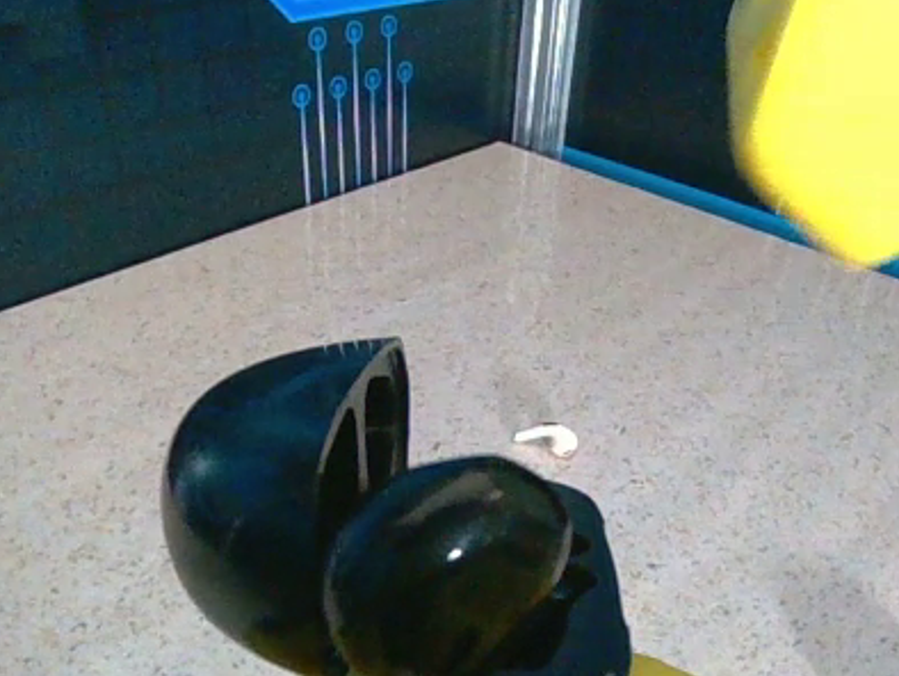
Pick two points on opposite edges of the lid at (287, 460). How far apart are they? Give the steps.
Physical size: about 2.6 cm
Endpoints: (233, 640), (322, 345)
Size in the image = sqrt((322 - 233)^2 + (640 - 345)^2) = 308 px
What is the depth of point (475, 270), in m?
0.633
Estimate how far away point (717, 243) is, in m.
0.698
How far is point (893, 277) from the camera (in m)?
0.665
